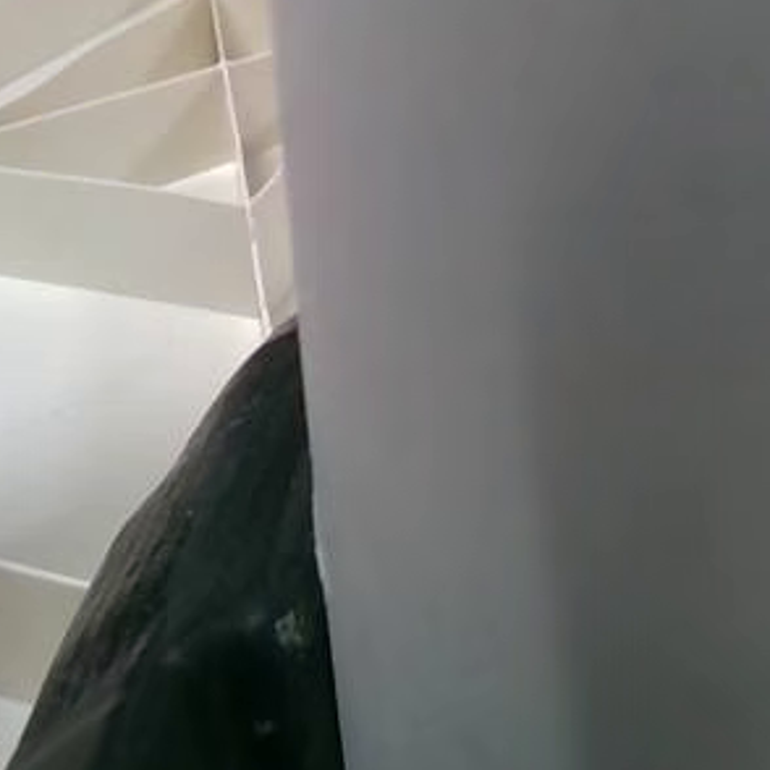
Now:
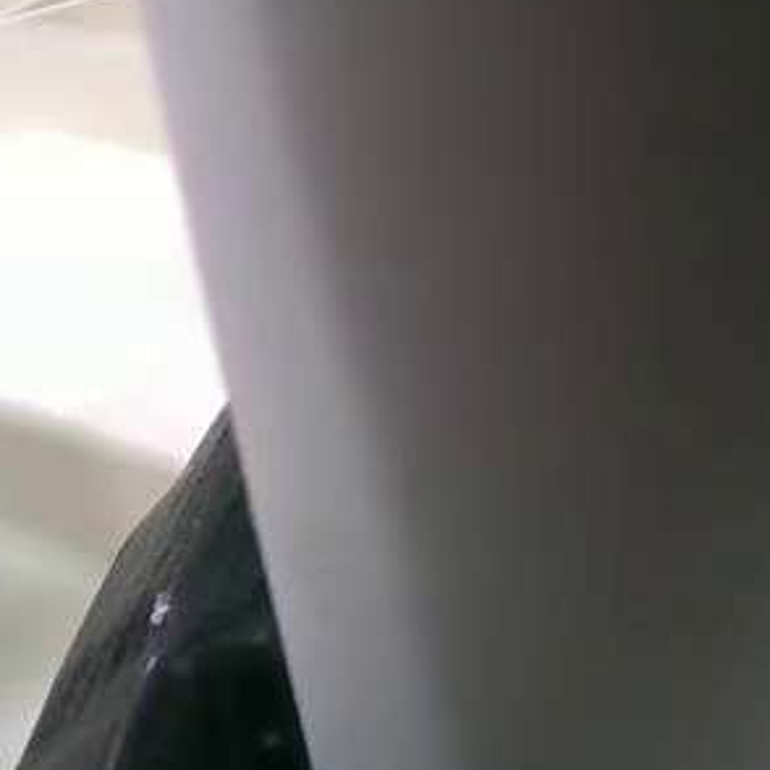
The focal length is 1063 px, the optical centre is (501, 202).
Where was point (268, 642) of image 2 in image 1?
on the gripper
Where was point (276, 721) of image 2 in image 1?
on the gripper
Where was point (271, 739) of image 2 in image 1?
on the gripper
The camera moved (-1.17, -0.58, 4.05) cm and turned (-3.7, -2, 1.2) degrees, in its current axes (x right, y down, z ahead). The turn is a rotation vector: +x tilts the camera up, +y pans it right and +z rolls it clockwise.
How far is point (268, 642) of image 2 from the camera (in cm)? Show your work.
Match in image 1: it moves with the camera, so can't triangulate
Depth ≈ 6.3 cm
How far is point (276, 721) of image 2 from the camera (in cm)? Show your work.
Match in image 1: it moves with the camera, so can't triangulate
Depth ≈ 6.3 cm
